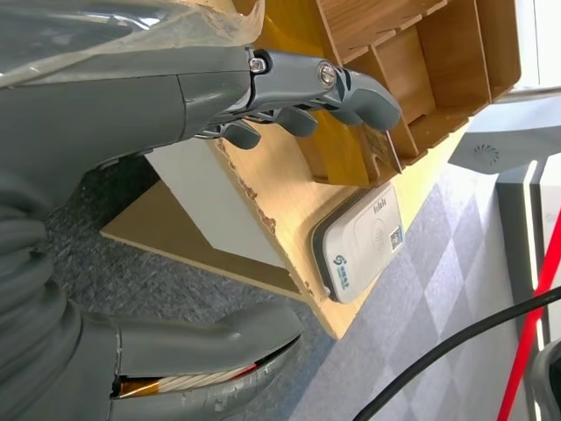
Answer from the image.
nearer the camera? the spot at pixel column 333, row 265 or the spot at pixel column 554, row 139 -> The spot at pixel column 333, row 265
The spot at pixel column 370, row 196 is further than the spot at pixel column 283, row 150 by how much? -> Approx. 55 millimetres
dist the spot at pixel column 283, row 150 to the spot at pixel column 370, row 196? -> Approx. 108 millimetres
